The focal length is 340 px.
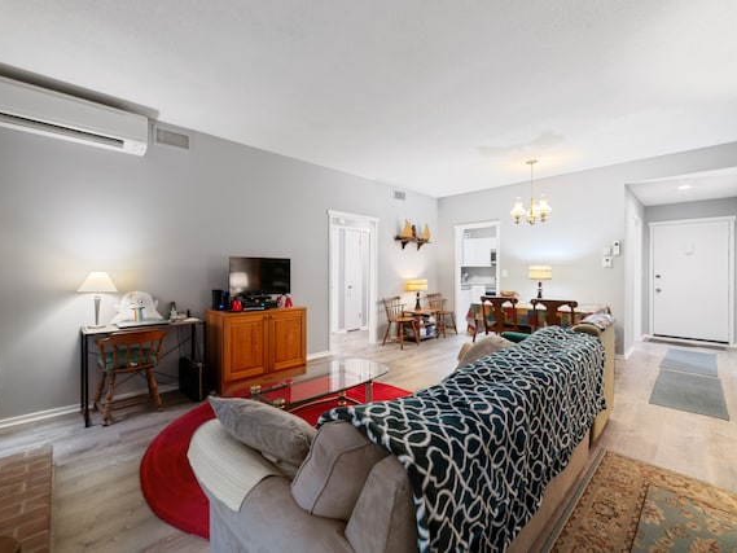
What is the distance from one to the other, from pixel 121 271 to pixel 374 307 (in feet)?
11.9

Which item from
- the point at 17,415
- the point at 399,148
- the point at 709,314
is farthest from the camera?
the point at 709,314

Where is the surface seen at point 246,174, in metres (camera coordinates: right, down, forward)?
(-1.50, -1.26, 4.17)

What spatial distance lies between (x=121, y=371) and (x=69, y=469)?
2.58 ft

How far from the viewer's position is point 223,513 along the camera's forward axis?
1132 mm

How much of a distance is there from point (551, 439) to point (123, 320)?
3.47 m

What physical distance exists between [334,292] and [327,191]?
278 cm

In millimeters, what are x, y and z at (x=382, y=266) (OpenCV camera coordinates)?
(245, -187, 6015)

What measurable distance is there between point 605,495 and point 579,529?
389 mm

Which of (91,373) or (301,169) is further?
(301,169)

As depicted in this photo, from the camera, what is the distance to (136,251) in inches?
132

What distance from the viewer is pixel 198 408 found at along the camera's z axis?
3110 millimetres

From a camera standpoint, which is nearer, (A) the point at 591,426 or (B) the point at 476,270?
(A) the point at 591,426

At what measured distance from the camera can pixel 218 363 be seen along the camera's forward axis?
3.55 metres

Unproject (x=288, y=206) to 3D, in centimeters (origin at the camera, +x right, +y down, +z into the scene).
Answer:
(-109, -95, 458)

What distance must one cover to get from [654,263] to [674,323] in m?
1.12

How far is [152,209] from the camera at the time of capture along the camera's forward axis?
3455 millimetres

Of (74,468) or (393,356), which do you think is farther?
(393,356)

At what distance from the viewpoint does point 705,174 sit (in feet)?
14.2

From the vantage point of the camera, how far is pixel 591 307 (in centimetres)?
469

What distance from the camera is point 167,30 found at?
84.0 inches

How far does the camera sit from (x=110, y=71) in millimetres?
2564

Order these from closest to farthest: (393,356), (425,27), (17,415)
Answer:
(425,27), (17,415), (393,356)
